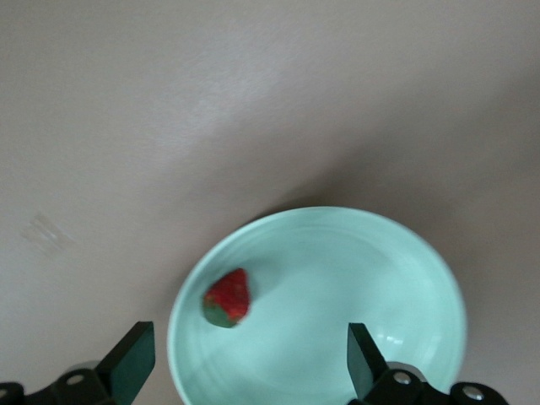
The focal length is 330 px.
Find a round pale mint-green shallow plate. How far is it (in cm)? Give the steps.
Pixel: (326, 267)
Endpoints: (174, 305), (463, 305)
Size in the image = 463 - 174 = 289 px
Physical size ≈ 18.5 cm
Depth = focal length · physical size / size in the image = 330 · 18.5 / 289 = 21.1 cm
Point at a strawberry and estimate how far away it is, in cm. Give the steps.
Pixel: (225, 301)
Endpoints: (226, 274), (226, 326)
Size in the image = 326 - 274 = 52 px
Physical size ≈ 3.3 cm
Depth = focal length · physical size / size in the image = 330 · 3.3 / 52 = 20.9 cm
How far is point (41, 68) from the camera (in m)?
0.196
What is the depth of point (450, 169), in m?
0.219
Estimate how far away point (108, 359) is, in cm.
11.6
